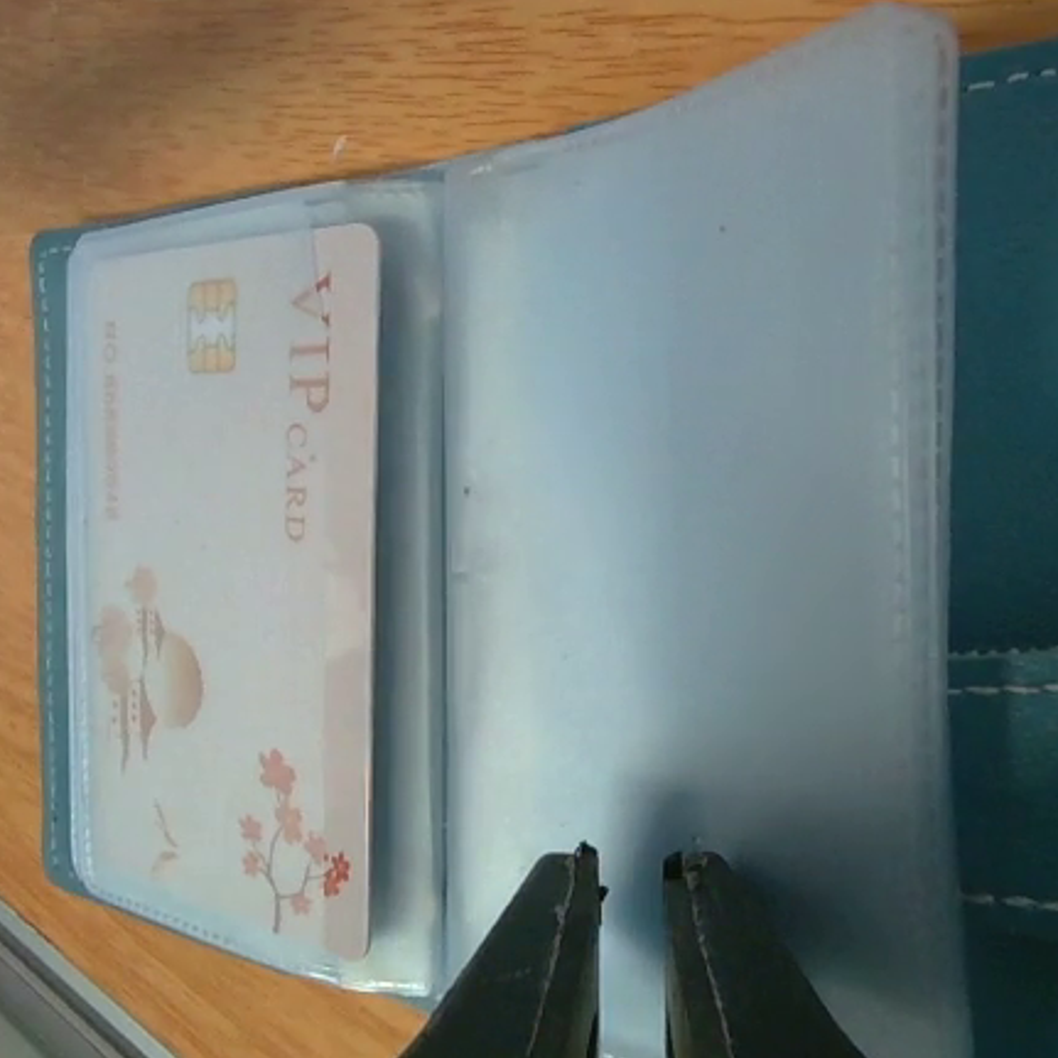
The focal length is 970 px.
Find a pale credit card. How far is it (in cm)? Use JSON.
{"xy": [227, 357], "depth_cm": 11.8}
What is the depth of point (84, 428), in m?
0.136
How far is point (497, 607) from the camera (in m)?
0.101
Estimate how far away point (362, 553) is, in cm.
10.7
